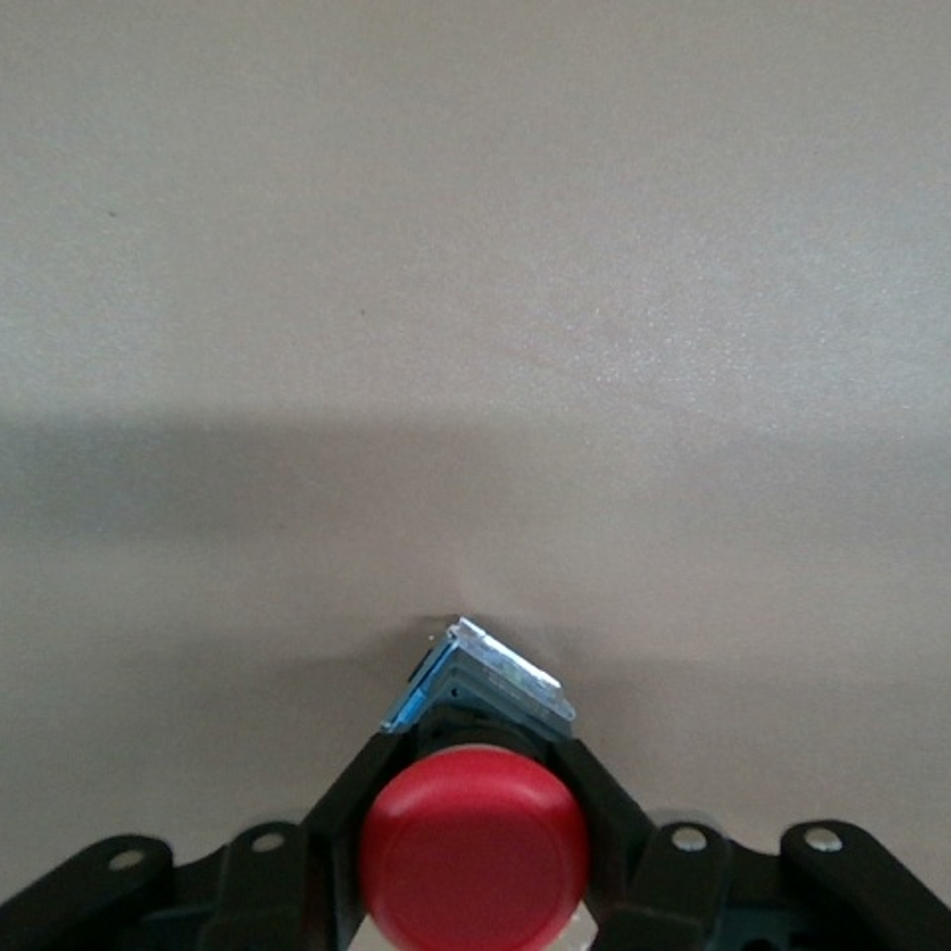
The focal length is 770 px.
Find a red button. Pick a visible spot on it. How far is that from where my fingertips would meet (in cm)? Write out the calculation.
Where the fingertips would meet: at (481, 774), depth ≈ 16.4 cm
Red button: at (472, 841), depth ≈ 12.4 cm
Ahead = object depth − fingertip depth = 12.4 − 16.4 = -4.0 cm
Right of the fingertips ≈ 0.1 cm
Down from the fingertips ≈ -0.4 cm
Straight-line distance = √(ahead² + right² + down²) = √((-4.0)² + 0.1² + (-0.4)²) = 4.0 cm
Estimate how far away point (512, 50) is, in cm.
18.4
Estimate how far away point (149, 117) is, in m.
0.18
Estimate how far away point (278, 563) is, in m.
0.19
